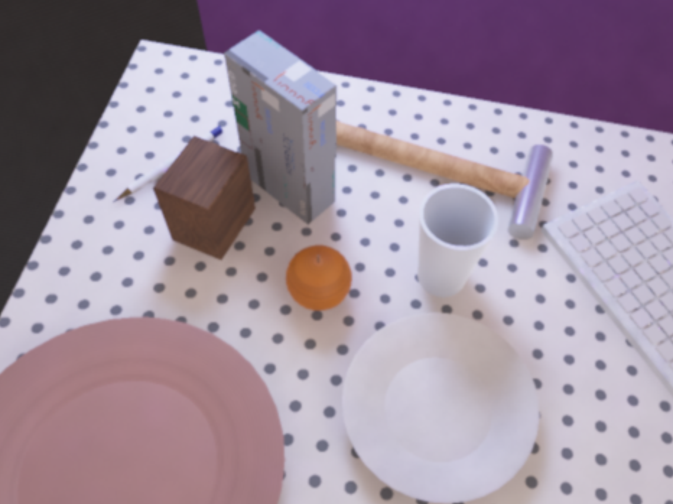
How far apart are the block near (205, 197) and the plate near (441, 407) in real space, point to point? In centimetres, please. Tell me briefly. The distance is about 27.3 cm.
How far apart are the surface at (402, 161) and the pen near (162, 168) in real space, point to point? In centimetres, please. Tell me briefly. The distance is about 24.5 cm.
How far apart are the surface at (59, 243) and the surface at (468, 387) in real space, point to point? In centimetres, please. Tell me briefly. The distance is about 40.7 cm.
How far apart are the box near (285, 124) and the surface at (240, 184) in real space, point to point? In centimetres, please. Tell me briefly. The distance is about 8.1 cm.
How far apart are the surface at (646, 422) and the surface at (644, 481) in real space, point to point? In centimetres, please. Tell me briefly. The distance is about 5.4 cm.
